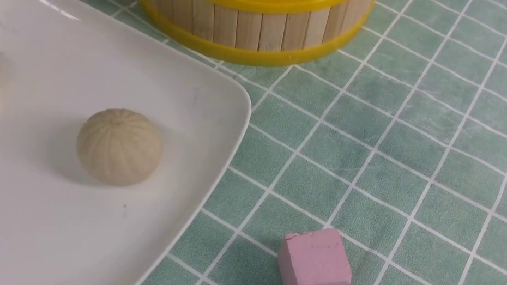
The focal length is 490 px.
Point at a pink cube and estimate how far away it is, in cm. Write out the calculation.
Location: (314, 264)
Endpoints: (279, 272), (349, 262)
Size in the image = √((349 - 279)² + (272 - 262)²) = 71 px
Actual size ≈ 4.2 cm
Distance = focal length · actual size / size in the image = 490 · 4.2 / 71 = 29.0 cm
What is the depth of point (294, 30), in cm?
35.7
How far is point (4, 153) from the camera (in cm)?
31.4
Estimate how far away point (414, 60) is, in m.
0.40
